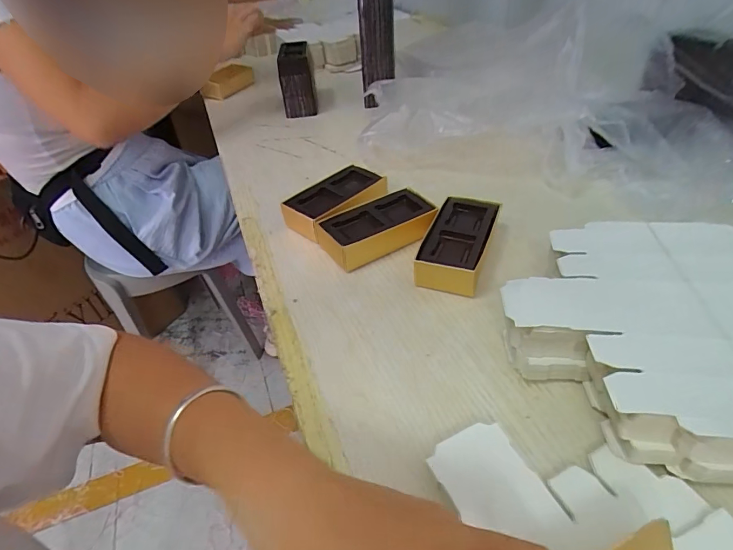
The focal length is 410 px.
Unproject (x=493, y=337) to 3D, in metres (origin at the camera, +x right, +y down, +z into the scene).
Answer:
(0.102, 0.051, 0.327)

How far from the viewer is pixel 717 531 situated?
0.211 metres

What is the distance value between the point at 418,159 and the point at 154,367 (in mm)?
394

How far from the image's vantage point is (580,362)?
283mm

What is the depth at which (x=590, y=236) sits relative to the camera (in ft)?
1.094

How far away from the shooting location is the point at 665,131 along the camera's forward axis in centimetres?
46.2

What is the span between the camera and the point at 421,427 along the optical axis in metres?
0.278

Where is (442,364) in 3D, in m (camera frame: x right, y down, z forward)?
(0.059, 0.069, 0.315)

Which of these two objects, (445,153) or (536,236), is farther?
(445,153)

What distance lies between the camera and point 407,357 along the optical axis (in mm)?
321

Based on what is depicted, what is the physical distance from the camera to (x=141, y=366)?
0.286 meters

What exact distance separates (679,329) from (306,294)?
28.5cm

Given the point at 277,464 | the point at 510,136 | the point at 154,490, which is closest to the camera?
the point at 277,464

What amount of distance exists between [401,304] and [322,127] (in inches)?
16.03

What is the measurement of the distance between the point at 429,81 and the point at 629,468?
556mm

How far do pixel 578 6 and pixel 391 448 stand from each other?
476mm

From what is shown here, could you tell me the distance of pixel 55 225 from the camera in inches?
30.47

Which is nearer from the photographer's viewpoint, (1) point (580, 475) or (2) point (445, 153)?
(1) point (580, 475)

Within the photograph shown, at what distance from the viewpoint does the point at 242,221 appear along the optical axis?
0.488m

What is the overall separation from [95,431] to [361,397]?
17.5 cm

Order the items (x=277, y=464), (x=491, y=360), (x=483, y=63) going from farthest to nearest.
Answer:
1. (x=483, y=63)
2. (x=491, y=360)
3. (x=277, y=464)

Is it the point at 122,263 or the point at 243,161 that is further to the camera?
the point at 122,263

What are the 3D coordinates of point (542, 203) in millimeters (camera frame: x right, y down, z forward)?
(201, -81, 465)
